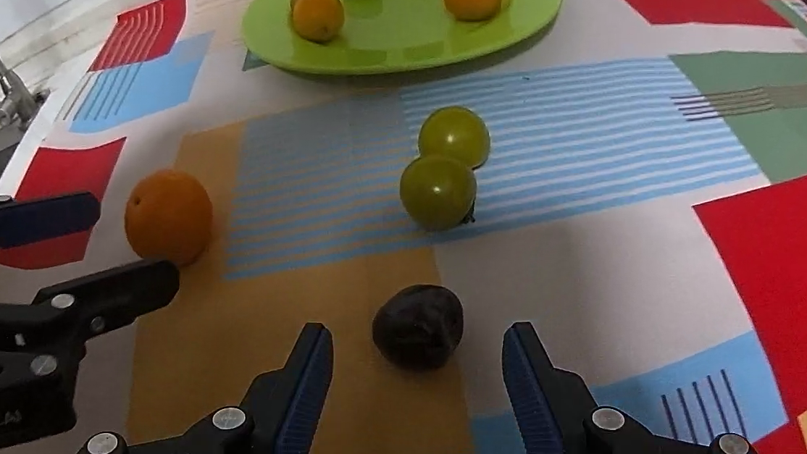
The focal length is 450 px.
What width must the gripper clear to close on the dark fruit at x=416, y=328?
2.7 cm

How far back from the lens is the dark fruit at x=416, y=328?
12.5 cm

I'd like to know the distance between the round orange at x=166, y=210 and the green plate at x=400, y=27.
18.3 cm

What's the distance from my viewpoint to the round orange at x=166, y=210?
15.4 cm

